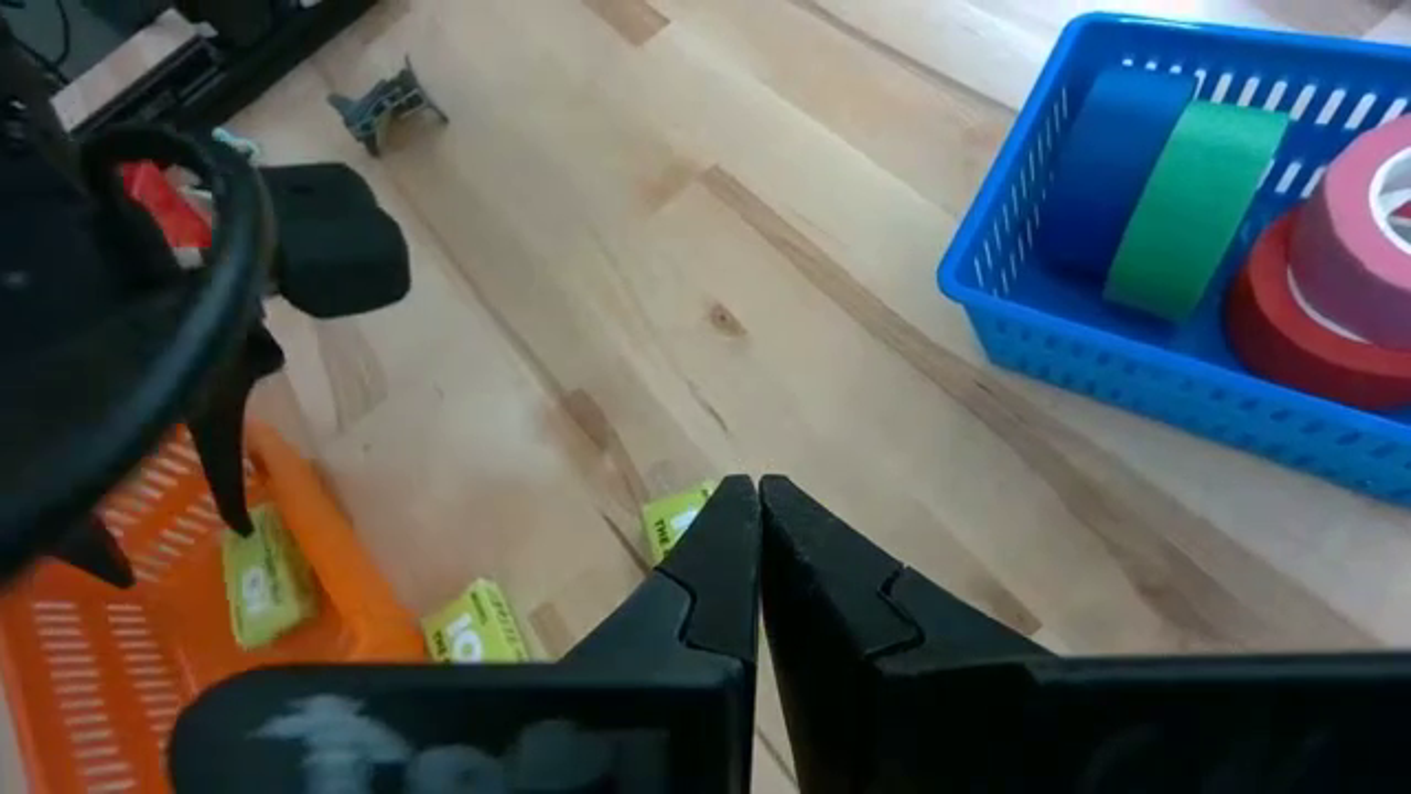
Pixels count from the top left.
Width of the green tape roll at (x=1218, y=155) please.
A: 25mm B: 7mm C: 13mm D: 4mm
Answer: A
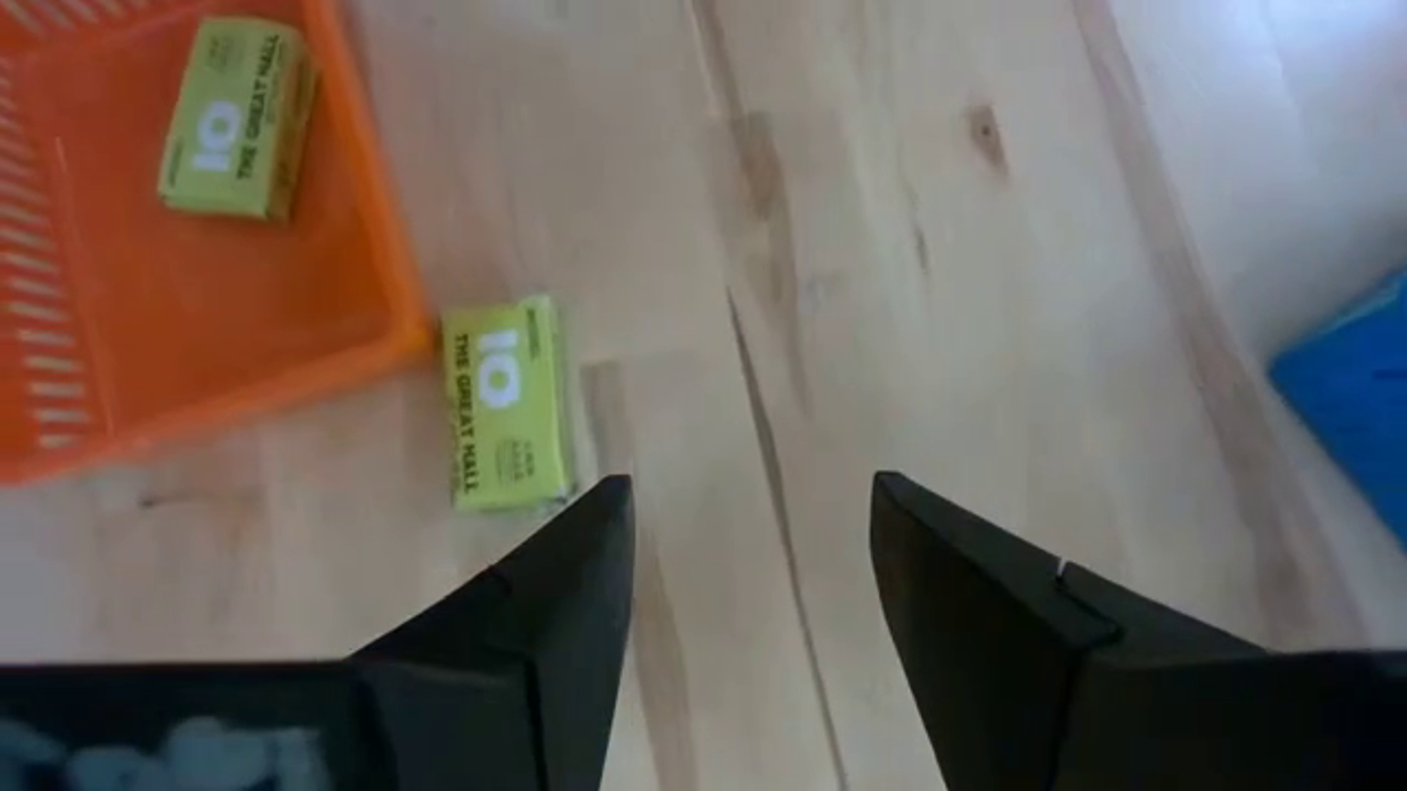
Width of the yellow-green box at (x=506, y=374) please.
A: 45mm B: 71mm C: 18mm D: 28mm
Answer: D
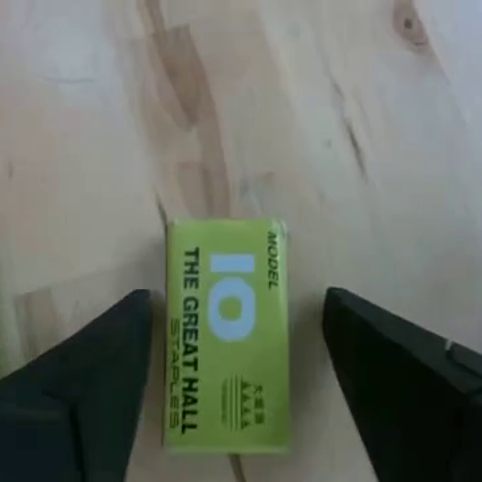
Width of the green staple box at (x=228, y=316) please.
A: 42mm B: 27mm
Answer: B
